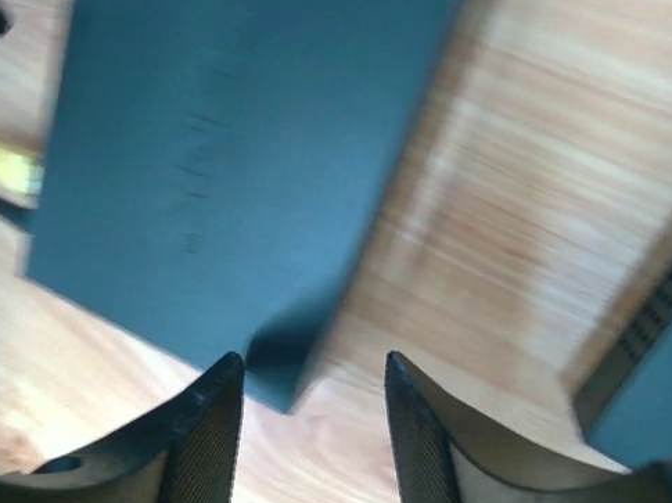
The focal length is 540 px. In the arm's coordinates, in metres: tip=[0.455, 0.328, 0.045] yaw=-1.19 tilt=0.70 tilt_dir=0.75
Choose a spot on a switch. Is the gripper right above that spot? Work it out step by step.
Switch: pixel (227, 132)
Where the gripper would land: (314, 368)
Offset right in the picture ~ -0.021 m
Offset up in the picture ~ 0.062 m
Picture right, in the arm's axes = (cos(yaw), sin(yaw)) = (cos(-1.19), sin(-1.19)) = (0.372, -0.928)
Picture up, in the arm's axes = (-sin(yaw), cos(yaw)) = (0.928, 0.372)
Move = offset right * picture right + offset up * picture up = -0.021 * (0.372, -0.928) + 0.062 * (0.928, 0.372) = (0.050, 0.043) m
Target = tip + move = (0.455, 0.328) + (0.050, 0.043) = (0.505, 0.371) m
Length of the move = sqrt(0.050**2 + 0.043**2) = 0.066 m
Lined up (within 0.02 m)? 0.066 >= 0.02, so no
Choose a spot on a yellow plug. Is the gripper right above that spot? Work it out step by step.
Yellow plug: pixel (13, 171)
Where the gripper would land: (314, 368)
Offset right in the picture ~ -0.103 m
Offset up in the picture ~ 0.054 m
Picture right, in the arm's axes = (cos(yaw), sin(yaw)) = (cos(-1.19), sin(-1.19)) = (0.372, -0.928)
Picture up, in the arm's axes = (-sin(yaw), cos(yaw)) = (0.928, 0.372)
Move = offset right * picture right + offset up * picture up = -0.103 * (0.372, -0.928) + 0.054 * (0.928, 0.372) = (0.012, 0.116) m
Target = tip + move = (0.455, 0.328) + (0.012, 0.116) = (0.467, 0.444) m
Length of the move = sqrt(0.012**2 + 0.116**2) = 0.117 m
Lined up (within 0.02 m)? 0.117 >= 0.02, so no
